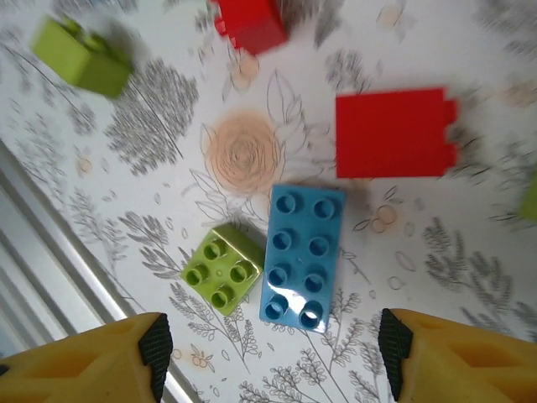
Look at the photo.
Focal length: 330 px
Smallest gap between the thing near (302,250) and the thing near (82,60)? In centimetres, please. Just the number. 10
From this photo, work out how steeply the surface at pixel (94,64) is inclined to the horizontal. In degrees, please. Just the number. 88
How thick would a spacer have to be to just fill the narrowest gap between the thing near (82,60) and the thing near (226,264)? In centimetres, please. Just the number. 9
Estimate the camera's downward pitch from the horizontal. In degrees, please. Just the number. 73
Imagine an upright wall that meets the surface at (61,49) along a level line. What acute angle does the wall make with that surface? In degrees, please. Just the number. 89
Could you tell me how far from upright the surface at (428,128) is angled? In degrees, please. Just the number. 90
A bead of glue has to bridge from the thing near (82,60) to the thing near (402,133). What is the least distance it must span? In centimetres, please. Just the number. 12
